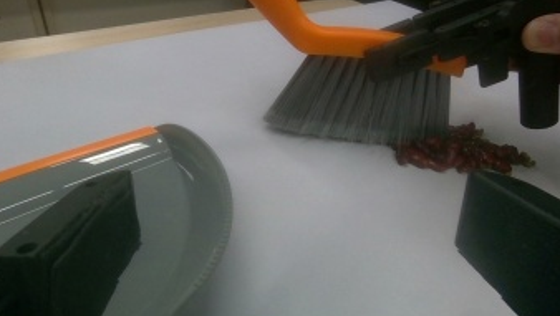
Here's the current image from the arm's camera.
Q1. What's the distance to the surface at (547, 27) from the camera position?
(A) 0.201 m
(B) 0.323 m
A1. A

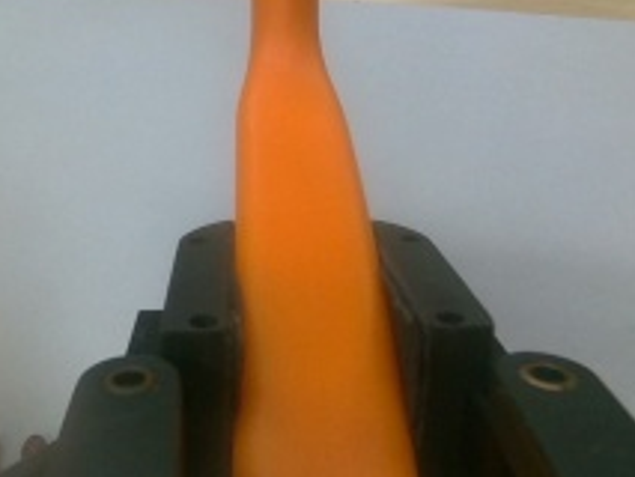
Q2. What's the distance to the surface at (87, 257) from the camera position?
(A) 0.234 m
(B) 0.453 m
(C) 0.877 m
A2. A

